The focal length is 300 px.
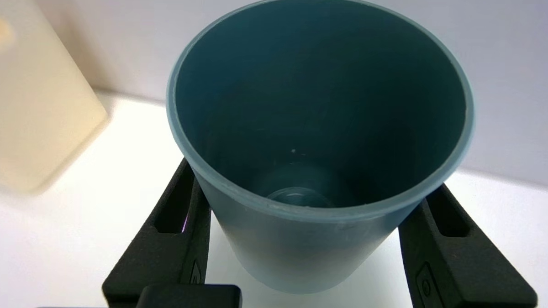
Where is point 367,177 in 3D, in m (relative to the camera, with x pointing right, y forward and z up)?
(0.041, 0.131, -0.010)

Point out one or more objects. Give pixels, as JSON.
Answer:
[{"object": "tumbler", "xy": [299, 244]}]

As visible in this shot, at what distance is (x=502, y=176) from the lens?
0.686ft

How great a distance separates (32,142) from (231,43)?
211 mm

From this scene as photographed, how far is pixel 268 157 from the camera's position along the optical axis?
0.150 metres

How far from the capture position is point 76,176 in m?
0.247

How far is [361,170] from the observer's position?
0.439ft

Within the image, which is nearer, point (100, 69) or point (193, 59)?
point (193, 59)

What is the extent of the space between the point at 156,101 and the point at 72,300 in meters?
0.178

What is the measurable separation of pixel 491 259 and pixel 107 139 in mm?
292

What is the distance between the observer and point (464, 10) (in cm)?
13.6

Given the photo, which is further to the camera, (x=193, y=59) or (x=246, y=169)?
(x=246, y=169)

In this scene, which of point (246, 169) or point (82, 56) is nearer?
point (246, 169)

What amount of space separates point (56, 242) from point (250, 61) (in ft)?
0.663

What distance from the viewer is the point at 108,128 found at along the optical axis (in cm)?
28.1

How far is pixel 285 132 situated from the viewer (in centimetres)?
14.0

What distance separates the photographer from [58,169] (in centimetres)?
24.6

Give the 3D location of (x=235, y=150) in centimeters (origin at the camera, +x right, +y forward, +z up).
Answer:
(-1.7, 13.0, 0.1)
